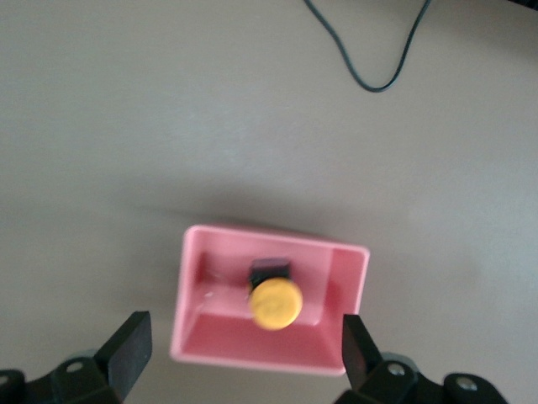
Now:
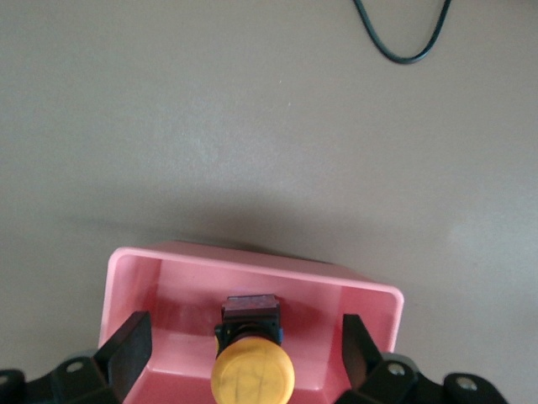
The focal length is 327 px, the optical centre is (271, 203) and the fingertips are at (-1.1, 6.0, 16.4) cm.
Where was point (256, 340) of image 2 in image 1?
[277, 279]
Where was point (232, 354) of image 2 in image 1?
[262, 288]
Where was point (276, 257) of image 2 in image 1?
[286, 231]
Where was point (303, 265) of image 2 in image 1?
[304, 236]
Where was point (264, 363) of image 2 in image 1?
[282, 293]
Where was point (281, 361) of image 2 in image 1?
[292, 292]
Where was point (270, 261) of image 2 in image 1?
[282, 233]
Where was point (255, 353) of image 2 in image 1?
[276, 287]
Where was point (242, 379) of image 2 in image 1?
[269, 302]
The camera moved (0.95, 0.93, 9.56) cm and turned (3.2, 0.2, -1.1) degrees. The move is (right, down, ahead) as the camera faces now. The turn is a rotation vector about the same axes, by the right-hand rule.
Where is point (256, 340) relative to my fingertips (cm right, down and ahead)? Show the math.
In image 1: (277, 279)
Lens distortion: small
Without the rotation = (277, 279) rotated by (-3.2, -0.2, 1.1) degrees = (274, 299)
Parallax in y = 299 - 340 = -41 px
Pixels from centre = 299 - 203 = 96 px
Depth = (focal length × move down - pixels from centre × move ahead) / parallax = (327 × 0.93 - 96 × 9.56) / (-41) = (304.11 - 917.76) / (-41) = -613.65 / (-41) = 15.0 cm
Right of the camera = (x - centre x) × depth / focal length = (256 - 271) × 15.0 / 327 = -0.7 cm
Down from the camera = (y - centre y) × depth / focal length = (340 - 203) × 15.0 / 327 = 6.3 cm
Offset = (right, down, depth) - fingertips = (-0.7, 6.3, 15.0) - (-1.1, 6.0, 16.4) = (0.4, 0.3, -1.4) cm
If I closed now, would that point be between the fingertips? yes
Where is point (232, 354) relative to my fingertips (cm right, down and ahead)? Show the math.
In image 1: (262, 288)
Lens distortion: small
Without the rotation = (262, 288) rotated by (-3.2, -0.2, 1.1) degrees = (259, 308)
Parallax in y = 308 - 354 = -46 px
Pixels from centre = 308 - 203 = 105 px
Depth = (focal length × move down - pixels from centre × move ahead) / parallax = (327 × 0.93 - 105 × 9.56) / (-46) = (304.11 - 1003.8) / (-46) = -699.69 / (-46) = 15.2 cm
Right of the camera = (x - centre x) × depth / focal length = (232 - 271) × 15.2 / 327 = -1.8 cm
Down from the camera = (y - centre y) × depth / focal length = (354 - 203) × 15.2 / 327 = 7.0 cm
Offset = (right, down, depth) - fingertips = (-1.8, 7.0, 15.2) - (-1.1, 6.0, 16.4) = (-0.7, 1.0, -1.2) cm
If I closed now, would that point be between the fingertips? yes
